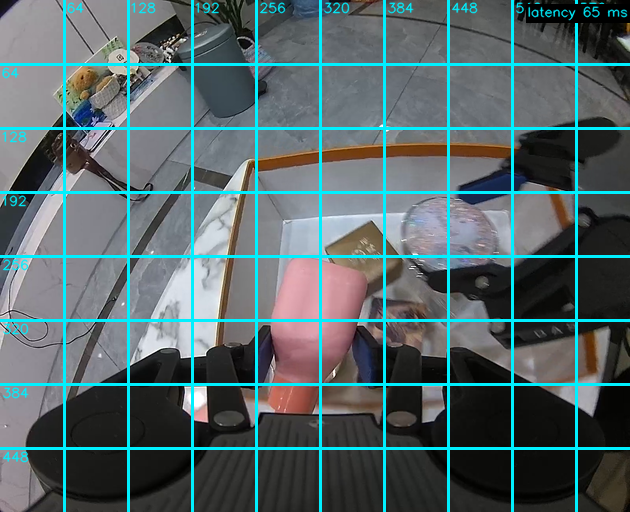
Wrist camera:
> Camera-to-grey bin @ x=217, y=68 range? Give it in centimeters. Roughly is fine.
95
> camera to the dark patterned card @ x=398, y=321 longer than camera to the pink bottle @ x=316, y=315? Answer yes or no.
Yes.
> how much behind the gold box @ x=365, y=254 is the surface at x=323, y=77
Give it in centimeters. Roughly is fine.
88
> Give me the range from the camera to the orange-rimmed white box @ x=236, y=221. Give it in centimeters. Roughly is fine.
25
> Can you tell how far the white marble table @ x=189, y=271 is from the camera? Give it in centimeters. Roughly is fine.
38
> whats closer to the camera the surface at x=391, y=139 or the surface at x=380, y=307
surface at x=380, y=307
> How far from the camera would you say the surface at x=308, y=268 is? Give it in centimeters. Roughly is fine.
13
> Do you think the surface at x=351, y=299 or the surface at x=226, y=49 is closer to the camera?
surface at x=351, y=299
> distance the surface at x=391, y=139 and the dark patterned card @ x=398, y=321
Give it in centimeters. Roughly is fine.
83
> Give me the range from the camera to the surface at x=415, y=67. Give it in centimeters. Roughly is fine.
108
